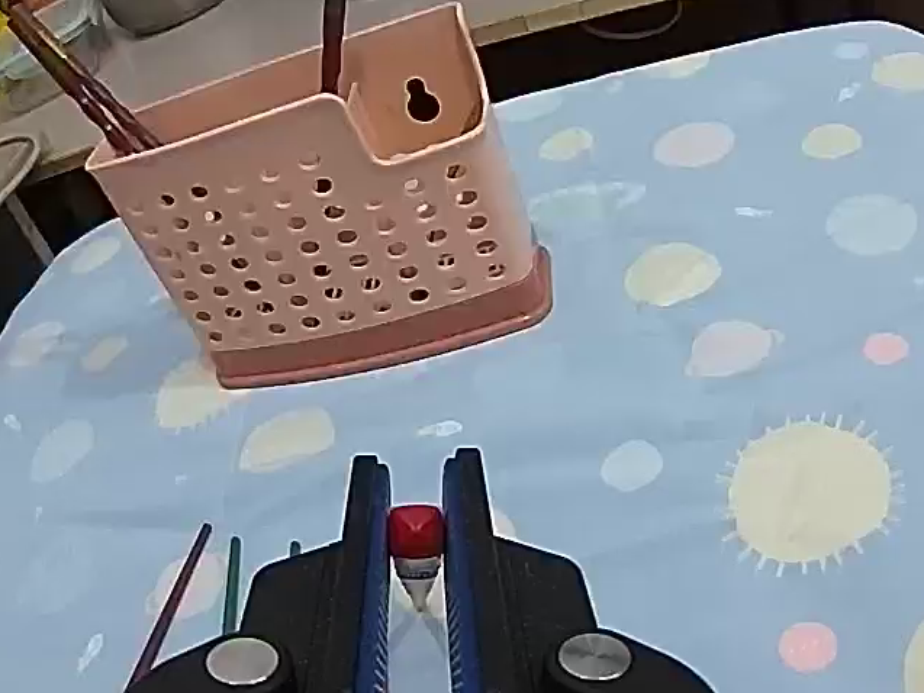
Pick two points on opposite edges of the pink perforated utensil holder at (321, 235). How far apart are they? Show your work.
True size ≈ 16.0 cm
Opposite edges: (265, 64), (373, 368)
Size in pixels = √((373 − 265)² + (368 − 64)²) = 323 px
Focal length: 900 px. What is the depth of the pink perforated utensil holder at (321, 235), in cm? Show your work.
Distance = focal length × true size ÷ size in pixels = 900 × 16.0 ÷ 323 = 44.6 cm
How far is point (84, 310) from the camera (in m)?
0.604
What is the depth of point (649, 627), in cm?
28.6
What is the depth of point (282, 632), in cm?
8.5
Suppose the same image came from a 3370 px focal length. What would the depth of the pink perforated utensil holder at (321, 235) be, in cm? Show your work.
Distance = focal length × true size ÷ size in pixels = 3370 × 16.0 ÷ 323 = 166.9 cm
